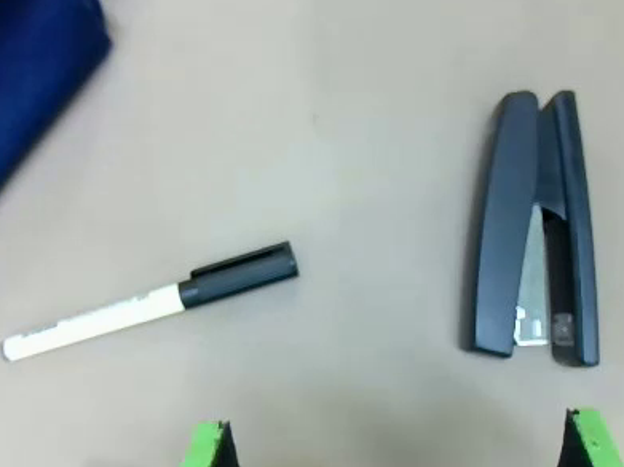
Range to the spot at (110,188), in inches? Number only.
10.0

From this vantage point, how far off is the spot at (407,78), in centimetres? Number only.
26.6

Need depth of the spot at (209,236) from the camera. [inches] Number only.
9.9

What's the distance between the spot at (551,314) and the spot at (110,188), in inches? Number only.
7.9

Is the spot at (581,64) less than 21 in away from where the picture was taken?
Yes.

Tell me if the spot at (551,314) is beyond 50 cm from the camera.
No.

